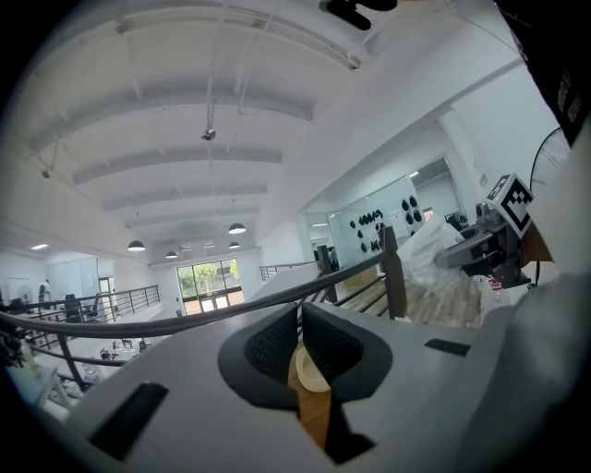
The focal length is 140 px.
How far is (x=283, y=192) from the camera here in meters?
3.543

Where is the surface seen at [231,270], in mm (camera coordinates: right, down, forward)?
(-3311, 1789, 6632)

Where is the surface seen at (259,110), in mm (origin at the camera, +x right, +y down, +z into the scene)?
(-593, -1988, 1745)

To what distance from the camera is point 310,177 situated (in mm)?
2465

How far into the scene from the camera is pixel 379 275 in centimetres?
126.7

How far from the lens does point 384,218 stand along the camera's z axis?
3.155 m

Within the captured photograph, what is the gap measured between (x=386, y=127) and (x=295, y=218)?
2.941 metres

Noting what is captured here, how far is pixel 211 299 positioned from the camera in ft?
20.095

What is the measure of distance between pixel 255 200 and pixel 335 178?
4.054 m

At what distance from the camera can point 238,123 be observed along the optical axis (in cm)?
204.6

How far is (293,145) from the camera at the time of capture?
9.284ft

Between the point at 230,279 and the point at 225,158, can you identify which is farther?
the point at 230,279

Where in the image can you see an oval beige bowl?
(309, 376)

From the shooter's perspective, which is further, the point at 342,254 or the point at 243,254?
the point at 243,254

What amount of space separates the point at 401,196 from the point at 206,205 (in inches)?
231.54

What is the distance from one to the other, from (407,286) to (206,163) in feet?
17.395

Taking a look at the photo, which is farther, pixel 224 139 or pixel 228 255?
pixel 228 255

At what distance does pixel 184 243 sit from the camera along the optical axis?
5249mm
